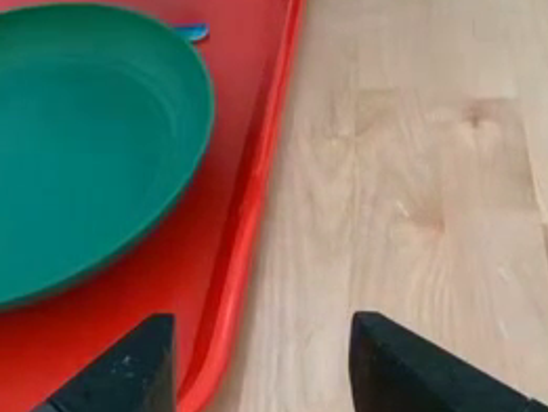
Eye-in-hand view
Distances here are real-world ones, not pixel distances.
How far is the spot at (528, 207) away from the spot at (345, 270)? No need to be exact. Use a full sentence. As the crow flies, the spot at (528, 207) to the spot at (345, 270) is 10 centimeters.
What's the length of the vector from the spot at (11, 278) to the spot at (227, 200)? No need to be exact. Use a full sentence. The vector from the spot at (11, 278) to the spot at (227, 200) has a length of 13 centimeters.
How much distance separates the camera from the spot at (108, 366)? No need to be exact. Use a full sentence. From where the picture was taken, the spot at (108, 366) is about 8 centimeters away.
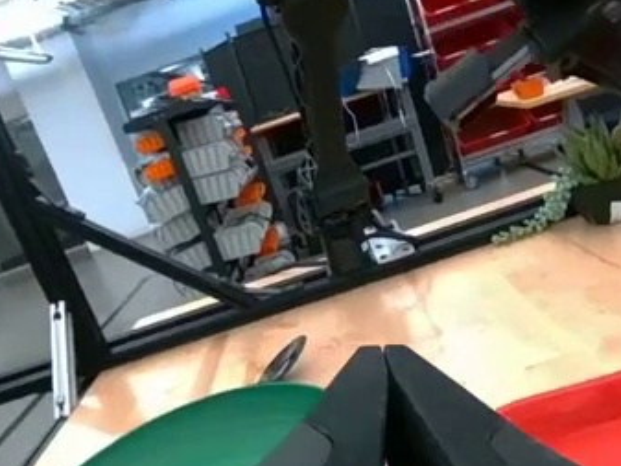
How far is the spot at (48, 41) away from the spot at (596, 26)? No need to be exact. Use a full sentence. As the crow flies, the spot at (48, 41) to the spot at (596, 26) is 546 centimeters.
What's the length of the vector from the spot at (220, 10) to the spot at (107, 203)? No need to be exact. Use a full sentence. The vector from the spot at (220, 10) to the spot at (107, 203) has a length of 189 centimeters.
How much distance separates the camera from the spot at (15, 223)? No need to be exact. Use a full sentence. From where the picture was taken, the spot at (15, 223) is about 73 centimeters away.
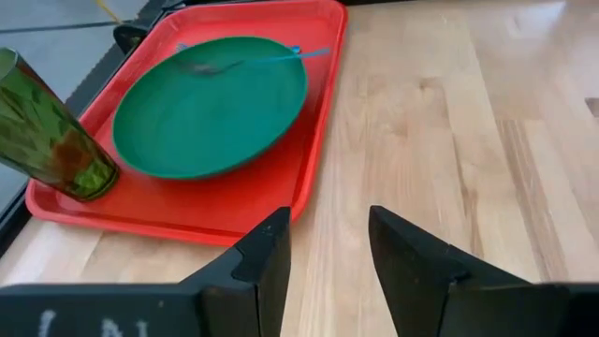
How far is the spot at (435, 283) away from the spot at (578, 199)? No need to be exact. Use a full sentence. As the crow flies, the spot at (435, 283) to the spot at (578, 199) is 30 centimeters.
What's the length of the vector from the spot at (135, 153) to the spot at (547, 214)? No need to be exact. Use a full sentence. The vector from the spot at (135, 153) to the spot at (547, 214) has a length of 44 centimeters.
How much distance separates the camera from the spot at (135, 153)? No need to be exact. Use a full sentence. From where the picture was taken, the spot at (135, 153) is about 37 centimeters away.
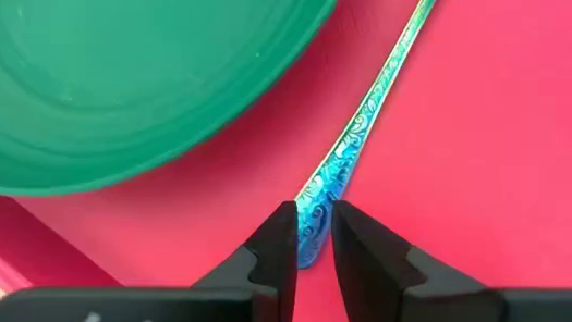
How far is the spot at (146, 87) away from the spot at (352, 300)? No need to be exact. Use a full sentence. As the crow flies, the spot at (146, 87) to the spot at (352, 300) is 12 centimeters.
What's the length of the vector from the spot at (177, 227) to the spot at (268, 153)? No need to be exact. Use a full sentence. The vector from the spot at (177, 227) to the spot at (268, 153) has a length of 5 centimeters.
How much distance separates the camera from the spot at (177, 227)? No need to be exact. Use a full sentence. From where the picture was taken, the spot at (177, 227) is about 15 centimeters away.
